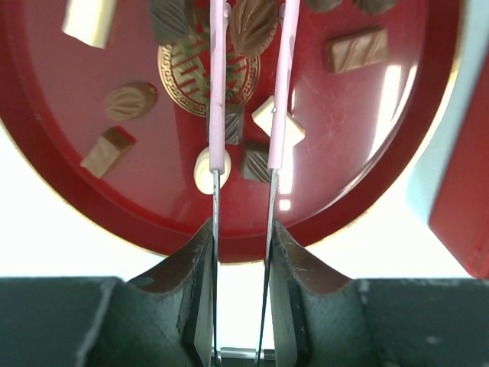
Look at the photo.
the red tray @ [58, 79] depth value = 21.6 cm
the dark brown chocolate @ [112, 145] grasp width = 2.0 cm
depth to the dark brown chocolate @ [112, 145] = 21.7 cm
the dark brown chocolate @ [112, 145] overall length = 4.0 cm
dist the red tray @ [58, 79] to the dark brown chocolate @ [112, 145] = 6.2 cm
